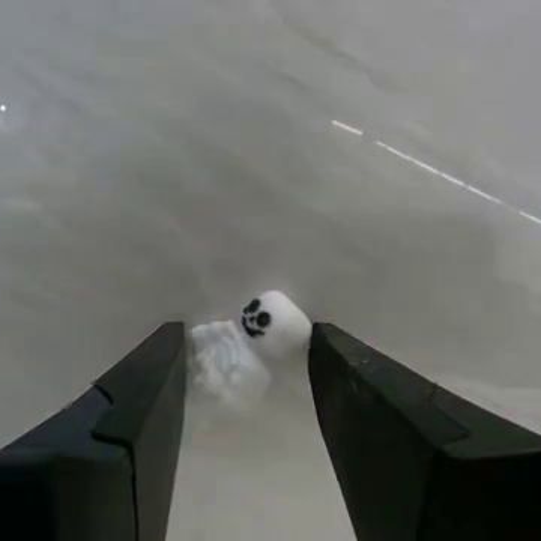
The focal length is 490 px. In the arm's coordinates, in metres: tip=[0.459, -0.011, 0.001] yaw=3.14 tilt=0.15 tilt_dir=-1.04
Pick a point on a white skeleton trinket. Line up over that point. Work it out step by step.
White skeleton trinket: pixel (248, 344)
Where the gripper would land: (261, 353)
Error right in the picture ≈ -0.002 m
Error up in the picture ≈ 0.002 m
Picture right, in the arm's axes = (cos(yaw), sin(yaw)) = (cos(3.14), sin(3.14)) = (-1.000, 0.002)
Picture up, in the arm's axes = (-sin(yaw), cos(yaw)) = (-0.002, -1.000)
Move = error right × picture right + error up × picture up = -0.002 × (-1.000, 0.002) + 0.002 × (-0.002, -1.000) = (0.002, -0.002) m
Target = tip + move = (0.459, -0.011) + (0.002, -0.002) = (0.461, -0.013) m
Distance to move = √(0.002² + (-0.002)²) = 0.003 m
Lined up to begin with (within 0.02 m)? 0.003 < 0.02, so yes
